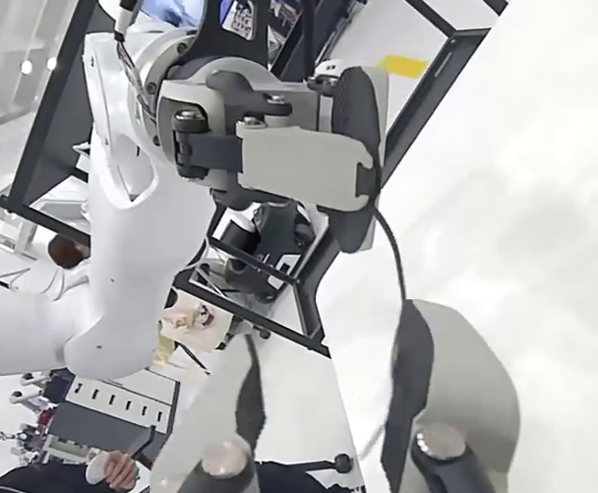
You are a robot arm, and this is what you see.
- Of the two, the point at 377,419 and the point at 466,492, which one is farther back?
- the point at 377,419
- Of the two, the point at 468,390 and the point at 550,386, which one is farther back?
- the point at 550,386
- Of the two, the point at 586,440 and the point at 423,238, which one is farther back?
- the point at 423,238
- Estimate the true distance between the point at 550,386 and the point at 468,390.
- ~8.7 inches
